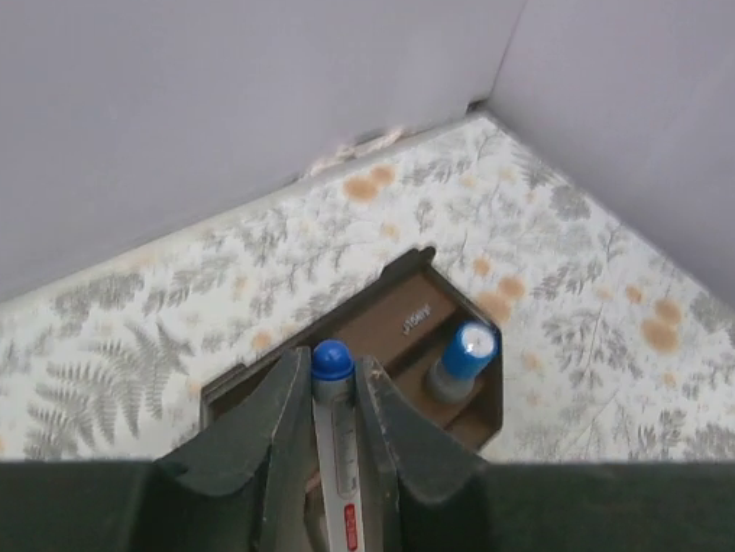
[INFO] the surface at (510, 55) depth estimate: 788 mm
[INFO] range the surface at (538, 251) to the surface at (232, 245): 338 mm
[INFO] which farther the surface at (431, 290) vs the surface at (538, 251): the surface at (538, 251)
